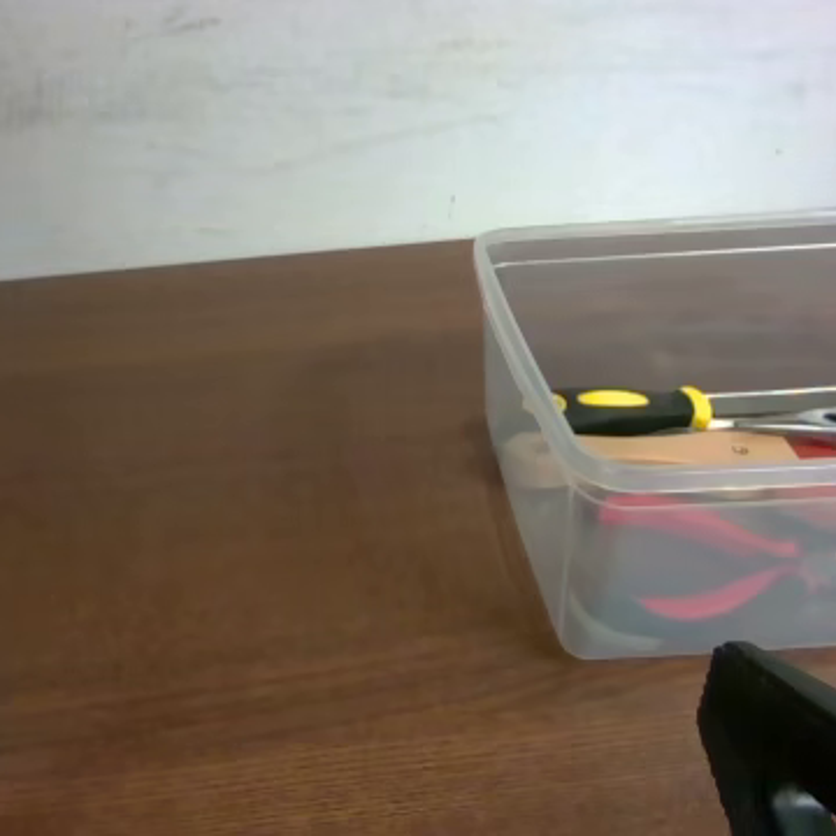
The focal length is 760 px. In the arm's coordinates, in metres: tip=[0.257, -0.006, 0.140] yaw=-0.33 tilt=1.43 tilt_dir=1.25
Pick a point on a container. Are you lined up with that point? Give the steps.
Container: at (820, 310)
Spot straight below the gripper: below the picture
Gap right in the picture ≈ 0.234 m
Gap up in the picture ≈ 0.289 m
Picture right, in the arm's axes = (cos(yaw), sin(yaw)) = (cos(-0.33), sin(-0.33)) = (0.946, -0.324)
Picture up, in the arm's axes = (-sin(yaw), cos(yaw)) = (0.324, 0.946)
Move = gap right × picture right + gap up × picture up = 0.234 × (0.946, -0.324) + 0.289 × (0.324, 0.946) = (0.315, 0.198) m
New position = tip + move = (0.257, -0.006) + (0.315, 0.198) = (0.572, 0.192) m
Distance to move = √(0.315² + 0.198²) = 0.372 m
Lined up (within 0.02 m)? 0.372 ≥ 0.02, so no
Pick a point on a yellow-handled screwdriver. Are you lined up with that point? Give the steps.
Yellow-handled screwdriver: at (604, 409)
Spot straight below the gripper: below the picture
Gap right in the picture ≈ 0.117 m
Gap up in the picture ≈ 0.246 m
Picture right, in the arm's axes = (cos(yaw), sin(yaw)) = (cos(-0.33), sin(-0.33)) = (0.946, -0.324)
Picture up, in the arm's axes = (-sin(yaw), cos(yaw)) = (0.324, 0.946)
Move = gap right × picture right + gap up × picture up = 0.117 × (0.946, -0.324) + 0.246 × (0.324, 0.946) = (0.190, 0.195) m
New position = tip + move = (0.257, -0.006) + (0.190, 0.195) = (0.447, 0.189) m
Distance to move = √(0.190² + 0.195²) = 0.272 m
Lined up (within 0.02 m)? 0.272 ≥ 0.02, so no
